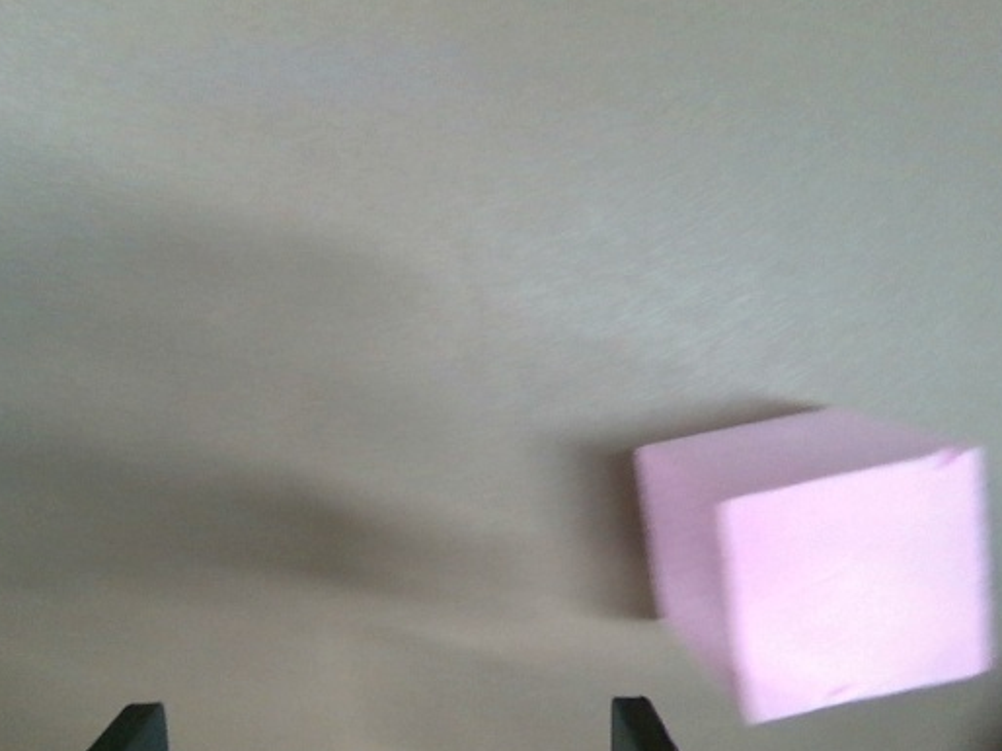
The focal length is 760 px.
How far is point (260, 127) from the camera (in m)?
0.205
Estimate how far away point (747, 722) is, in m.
0.255
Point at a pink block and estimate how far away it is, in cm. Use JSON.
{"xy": [819, 556], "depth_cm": 18.0}
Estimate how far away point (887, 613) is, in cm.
18.5
